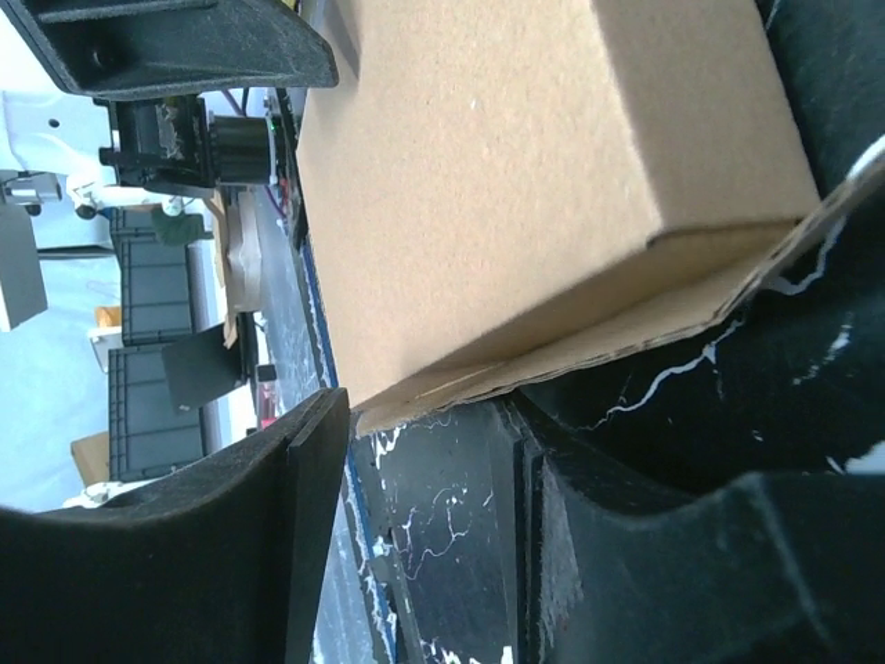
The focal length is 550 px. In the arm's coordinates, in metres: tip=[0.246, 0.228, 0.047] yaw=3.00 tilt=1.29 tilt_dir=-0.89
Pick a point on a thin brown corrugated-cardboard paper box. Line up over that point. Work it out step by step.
Thin brown corrugated-cardboard paper box: at (551, 187)
Going straight down, the gripper lands at: (519, 386)
Error right in the picture ~ 0.070 m
Error up in the picture ~ 0.050 m
Picture right, in the arm's axes = (cos(yaw), sin(yaw)) = (cos(3.00), sin(3.00)) = (-0.990, 0.141)
Picture up, in the arm's axes = (-sin(yaw), cos(yaw)) = (-0.141, -0.990)
Move = error right * picture right + error up * picture up = 0.070 * (-0.990, 0.141) + 0.050 * (-0.141, -0.990) = (-0.076, -0.040) m
Target = tip + move = (0.246, 0.228) + (-0.076, -0.040) = (0.170, 0.188) m
Distance to move = sqrt((-0.076)**2 + (-0.040)**2) = 0.086 m
Lined up before the move (within 0.02 m)? 0.086 >= 0.02, so no
